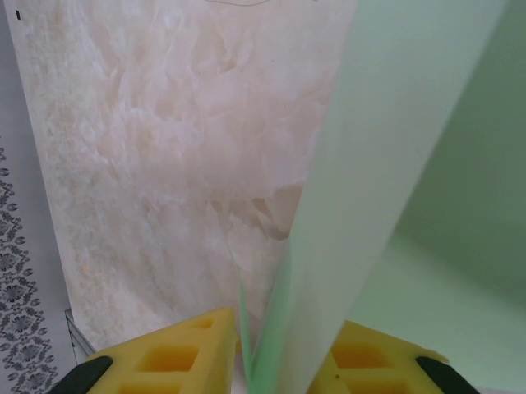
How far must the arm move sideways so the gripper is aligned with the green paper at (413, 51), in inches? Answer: Right 1.8in
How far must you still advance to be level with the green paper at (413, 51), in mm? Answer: 37mm
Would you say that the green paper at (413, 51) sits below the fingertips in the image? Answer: No
